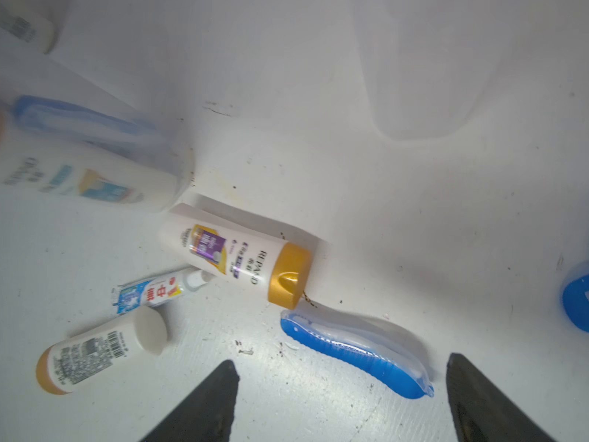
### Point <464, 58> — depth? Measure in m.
0.167m

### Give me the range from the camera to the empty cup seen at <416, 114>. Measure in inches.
6.8in

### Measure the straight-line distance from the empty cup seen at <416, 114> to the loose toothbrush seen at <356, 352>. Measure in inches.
6.4in

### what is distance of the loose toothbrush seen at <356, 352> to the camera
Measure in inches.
6.1in

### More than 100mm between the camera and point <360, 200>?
Yes

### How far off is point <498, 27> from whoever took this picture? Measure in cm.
16.1cm

